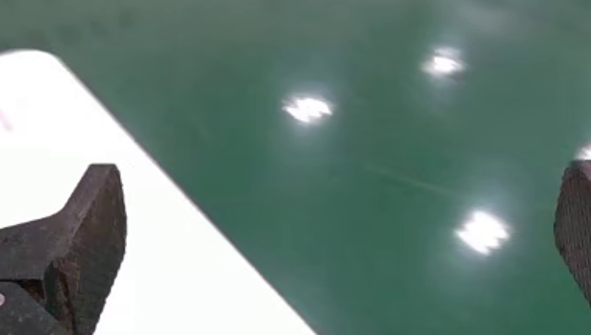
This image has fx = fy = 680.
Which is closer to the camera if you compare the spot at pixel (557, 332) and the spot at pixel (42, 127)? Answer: The spot at pixel (557, 332)
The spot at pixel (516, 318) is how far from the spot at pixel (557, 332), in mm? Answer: 39 millimeters
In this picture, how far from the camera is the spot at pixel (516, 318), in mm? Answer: 662 millimeters
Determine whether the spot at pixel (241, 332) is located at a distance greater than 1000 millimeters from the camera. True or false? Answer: False
